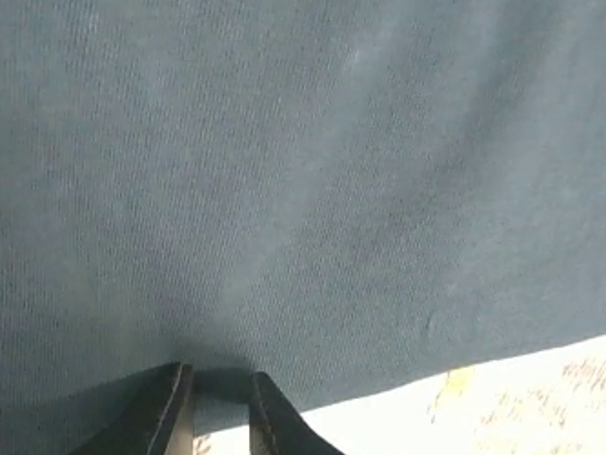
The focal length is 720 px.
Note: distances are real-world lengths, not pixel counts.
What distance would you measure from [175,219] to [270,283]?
0.03 meters

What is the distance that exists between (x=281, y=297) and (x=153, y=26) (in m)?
0.06

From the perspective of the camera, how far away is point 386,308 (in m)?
0.15

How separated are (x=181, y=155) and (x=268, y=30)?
2.4 cm

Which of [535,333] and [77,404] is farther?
[535,333]

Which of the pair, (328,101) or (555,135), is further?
(555,135)

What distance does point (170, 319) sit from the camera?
13.2 centimetres

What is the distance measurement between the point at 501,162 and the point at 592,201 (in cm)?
3.4

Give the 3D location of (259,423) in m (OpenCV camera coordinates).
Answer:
(-0.007, 0.031, 0.112)

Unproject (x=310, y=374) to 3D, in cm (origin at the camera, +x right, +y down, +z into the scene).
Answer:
(0.1, 3.2, 15.3)

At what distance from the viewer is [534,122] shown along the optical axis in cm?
15.5

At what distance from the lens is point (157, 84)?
0.371ft

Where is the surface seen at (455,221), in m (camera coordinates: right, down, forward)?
(0.032, -0.001, 0.155)

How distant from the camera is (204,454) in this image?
164 millimetres

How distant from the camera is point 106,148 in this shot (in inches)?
4.47

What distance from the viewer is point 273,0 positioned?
0.382 feet

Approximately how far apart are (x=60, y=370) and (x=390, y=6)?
0.09 meters

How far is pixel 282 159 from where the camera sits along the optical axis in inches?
5.06

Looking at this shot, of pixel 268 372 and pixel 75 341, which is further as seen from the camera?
pixel 268 372

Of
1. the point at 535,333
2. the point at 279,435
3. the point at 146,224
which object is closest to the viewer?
the point at 279,435

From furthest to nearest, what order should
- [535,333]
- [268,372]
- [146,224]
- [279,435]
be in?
[535,333], [268,372], [146,224], [279,435]

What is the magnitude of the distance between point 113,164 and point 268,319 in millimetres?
46

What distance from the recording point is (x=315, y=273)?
5.60 inches
